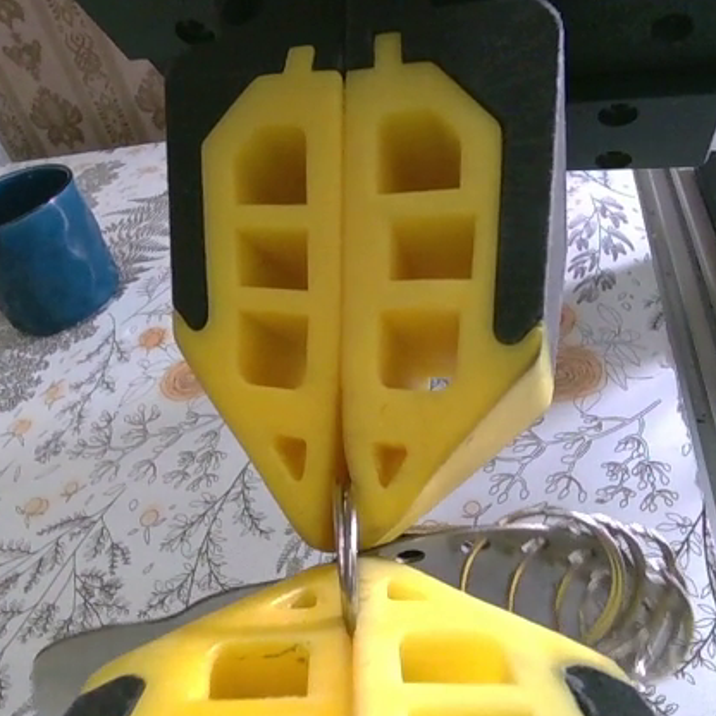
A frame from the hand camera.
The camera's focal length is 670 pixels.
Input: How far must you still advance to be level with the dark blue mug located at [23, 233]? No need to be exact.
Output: 32 cm.
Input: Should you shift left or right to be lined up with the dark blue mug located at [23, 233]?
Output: Left.
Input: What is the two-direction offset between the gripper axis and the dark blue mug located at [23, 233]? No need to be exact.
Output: 19 cm to the left, 4 cm down.
